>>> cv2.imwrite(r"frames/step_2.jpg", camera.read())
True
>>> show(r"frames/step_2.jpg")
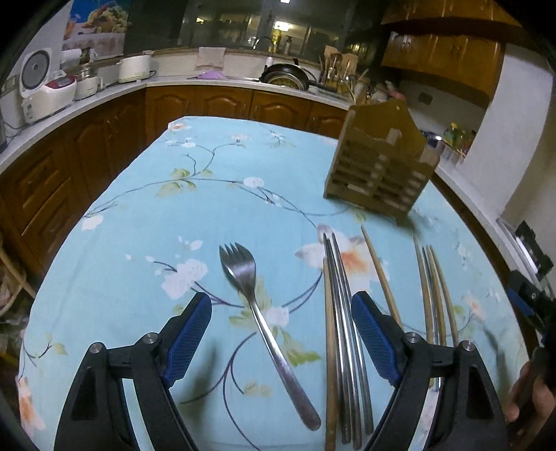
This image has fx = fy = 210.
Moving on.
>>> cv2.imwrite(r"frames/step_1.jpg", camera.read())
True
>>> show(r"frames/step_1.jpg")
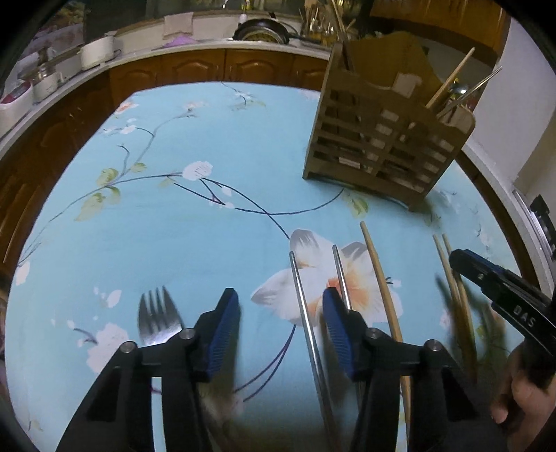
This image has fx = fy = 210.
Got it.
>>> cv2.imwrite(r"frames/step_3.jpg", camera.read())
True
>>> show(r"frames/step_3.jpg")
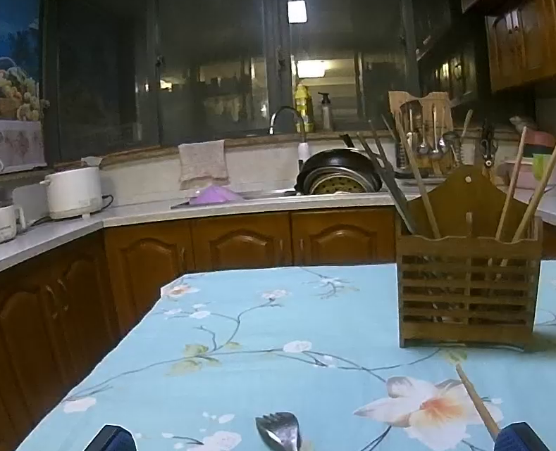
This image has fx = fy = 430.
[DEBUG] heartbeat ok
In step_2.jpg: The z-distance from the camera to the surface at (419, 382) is 0.047 m.
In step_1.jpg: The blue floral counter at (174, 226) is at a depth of 0.155 m.
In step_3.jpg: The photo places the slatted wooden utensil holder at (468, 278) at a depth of 0.390 m.
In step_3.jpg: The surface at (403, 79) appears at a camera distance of 2.026 m.
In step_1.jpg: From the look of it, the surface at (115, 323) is 0.104 m from the camera.
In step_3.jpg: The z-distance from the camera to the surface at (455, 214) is 0.443 m.
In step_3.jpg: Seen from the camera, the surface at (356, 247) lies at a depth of 1.463 m.
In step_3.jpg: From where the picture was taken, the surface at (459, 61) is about 1.988 m away.
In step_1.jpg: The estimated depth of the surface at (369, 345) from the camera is 0.073 m.
